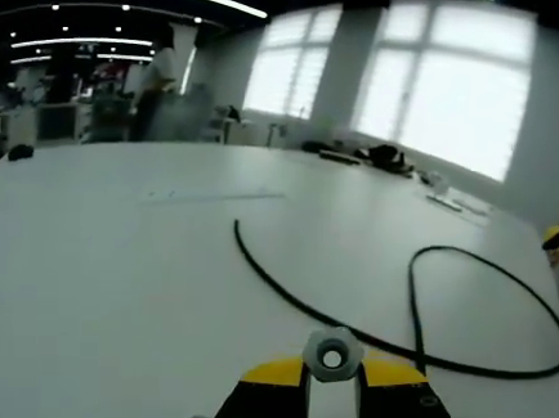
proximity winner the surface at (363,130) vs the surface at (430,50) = the surface at (430,50)
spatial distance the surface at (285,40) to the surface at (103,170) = 3.89 m
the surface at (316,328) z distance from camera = 0.21 m
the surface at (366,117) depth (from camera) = 2.68 m
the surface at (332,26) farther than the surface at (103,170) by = 2.38 m
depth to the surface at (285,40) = 3.53 m
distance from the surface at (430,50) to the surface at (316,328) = 2.83 m
